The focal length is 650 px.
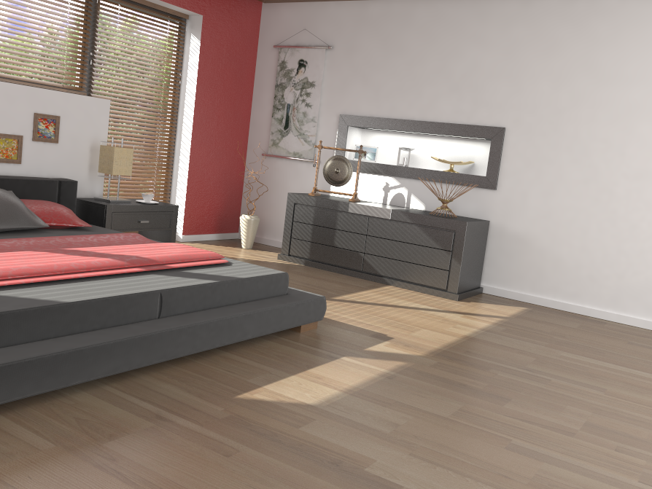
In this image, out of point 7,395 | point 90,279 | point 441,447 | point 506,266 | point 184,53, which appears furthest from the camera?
point 184,53

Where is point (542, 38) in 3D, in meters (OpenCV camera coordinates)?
(1.70, -1.62, 5.00)

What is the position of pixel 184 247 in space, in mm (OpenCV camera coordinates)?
(-799, 16, 3687)

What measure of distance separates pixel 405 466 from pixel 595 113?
3.66m

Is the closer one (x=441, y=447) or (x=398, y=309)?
(x=441, y=447)

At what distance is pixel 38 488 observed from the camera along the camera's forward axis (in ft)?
5.75

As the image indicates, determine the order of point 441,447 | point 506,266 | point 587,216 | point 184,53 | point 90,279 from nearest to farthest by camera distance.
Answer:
point 441,447
point 90,279
point 587,216
point 506,266
point 184,53

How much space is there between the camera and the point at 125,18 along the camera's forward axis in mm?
5504

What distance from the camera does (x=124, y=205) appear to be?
487cm

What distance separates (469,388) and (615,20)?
3267mm

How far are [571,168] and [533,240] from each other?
0.63 metres

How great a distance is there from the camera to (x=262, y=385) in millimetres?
2683

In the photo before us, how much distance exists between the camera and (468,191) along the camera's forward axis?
5.40m

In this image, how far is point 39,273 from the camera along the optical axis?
2704 millimetres

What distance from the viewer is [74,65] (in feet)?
16.8

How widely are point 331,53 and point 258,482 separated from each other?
4.88m

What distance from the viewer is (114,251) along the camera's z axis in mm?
3317

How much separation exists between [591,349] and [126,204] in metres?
3.43

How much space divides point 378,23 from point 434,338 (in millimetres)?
3271

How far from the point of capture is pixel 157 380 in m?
2.61

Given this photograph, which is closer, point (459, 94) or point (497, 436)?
point (497, 436)

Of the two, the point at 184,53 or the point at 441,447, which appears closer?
the point at 441,447

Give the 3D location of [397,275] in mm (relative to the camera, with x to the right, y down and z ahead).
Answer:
(572, 245, 5186)
